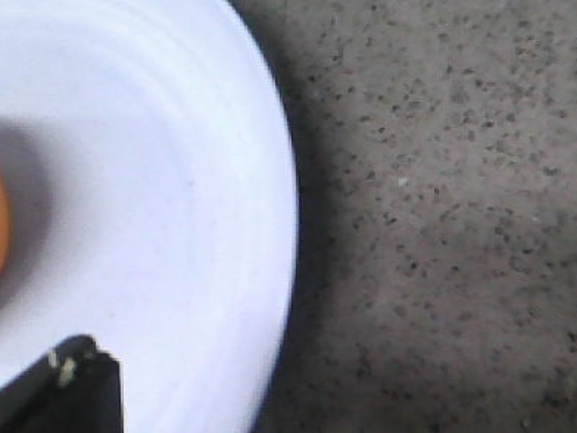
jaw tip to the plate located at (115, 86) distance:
14.9 cm.
